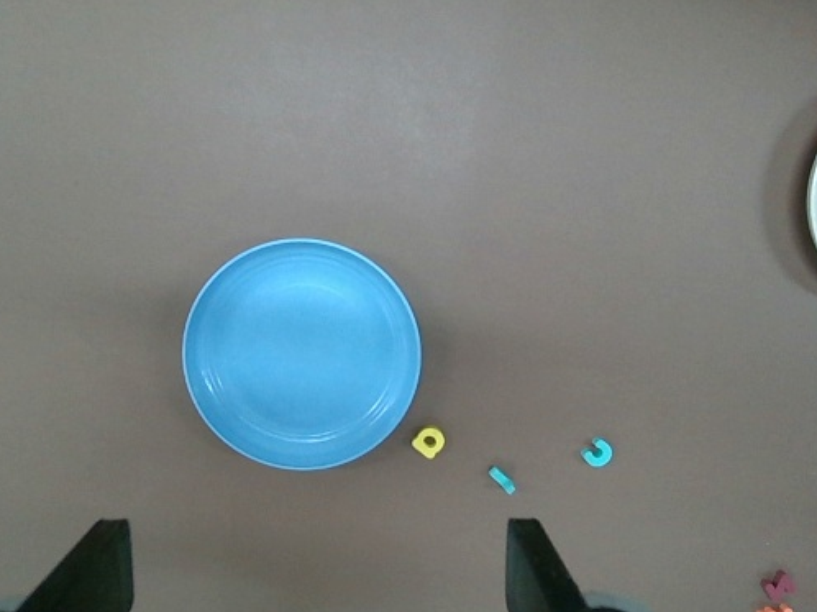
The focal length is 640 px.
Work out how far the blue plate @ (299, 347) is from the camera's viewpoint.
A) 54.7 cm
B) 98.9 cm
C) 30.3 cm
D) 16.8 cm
A)

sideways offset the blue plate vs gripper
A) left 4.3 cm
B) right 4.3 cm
A)

